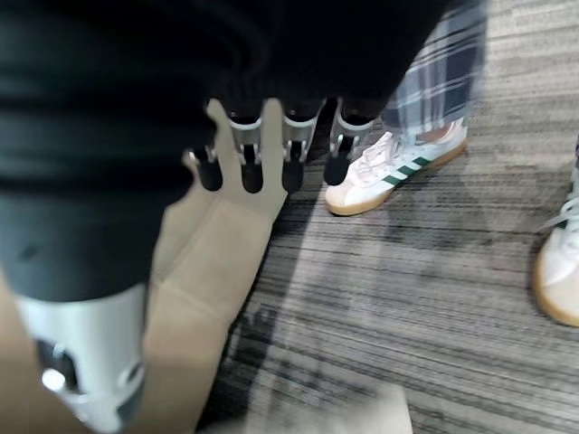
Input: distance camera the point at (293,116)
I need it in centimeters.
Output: 14 centimeters.
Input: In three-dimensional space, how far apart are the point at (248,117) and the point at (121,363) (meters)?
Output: 0.12 meters.
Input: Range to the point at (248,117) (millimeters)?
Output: 143 millimeters.
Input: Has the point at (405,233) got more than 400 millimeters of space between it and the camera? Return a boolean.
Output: True
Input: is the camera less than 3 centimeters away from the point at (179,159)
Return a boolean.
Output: False
